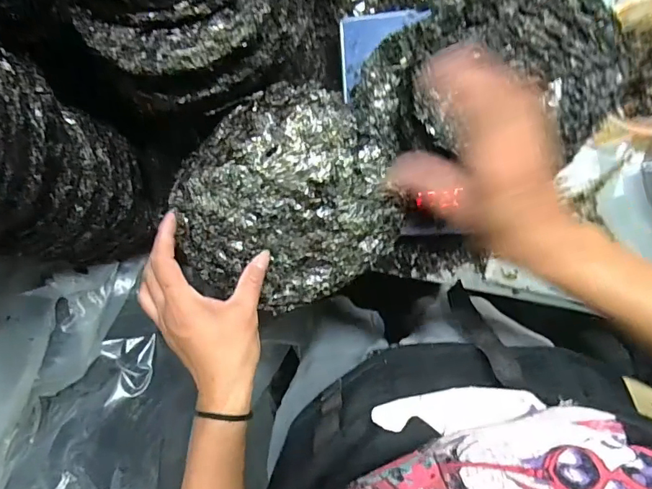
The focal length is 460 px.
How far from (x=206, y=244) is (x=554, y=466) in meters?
0.32

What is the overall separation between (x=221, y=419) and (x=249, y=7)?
1.163 ft

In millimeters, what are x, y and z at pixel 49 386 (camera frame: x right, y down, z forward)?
(-496, 254, 790)

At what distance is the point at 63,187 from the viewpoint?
20.52 inches

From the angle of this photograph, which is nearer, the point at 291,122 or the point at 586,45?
the point at 291,122

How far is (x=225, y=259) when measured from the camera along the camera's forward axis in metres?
0.43

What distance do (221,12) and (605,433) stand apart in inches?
16.46

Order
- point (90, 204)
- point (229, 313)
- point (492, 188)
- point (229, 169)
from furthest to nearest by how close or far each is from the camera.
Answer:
point (90, 204)
point (229, 169)
point (229, 313)
point (492, 188)

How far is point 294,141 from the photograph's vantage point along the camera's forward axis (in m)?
0.43

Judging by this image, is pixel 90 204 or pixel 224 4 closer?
pixel 224 4

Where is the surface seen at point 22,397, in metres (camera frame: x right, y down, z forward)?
(-0.490, 0.247, 0.709)

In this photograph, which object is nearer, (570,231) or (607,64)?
(570,231)

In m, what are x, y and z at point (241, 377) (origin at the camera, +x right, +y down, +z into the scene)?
(-0.069, 0.108, 0.369)

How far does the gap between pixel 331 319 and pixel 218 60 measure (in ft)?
1.84

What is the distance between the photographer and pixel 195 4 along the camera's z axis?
15.41 inches

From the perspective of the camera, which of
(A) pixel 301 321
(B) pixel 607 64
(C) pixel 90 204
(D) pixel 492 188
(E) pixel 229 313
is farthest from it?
(A) pixel 301 321

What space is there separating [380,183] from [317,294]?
12.1cm

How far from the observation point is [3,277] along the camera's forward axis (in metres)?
0.71

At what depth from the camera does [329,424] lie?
1.228 feet

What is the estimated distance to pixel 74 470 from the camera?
2.531 feet

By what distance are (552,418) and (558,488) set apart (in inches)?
2.65

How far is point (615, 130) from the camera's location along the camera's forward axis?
0.70 meters

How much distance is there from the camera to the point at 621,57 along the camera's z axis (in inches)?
19.11
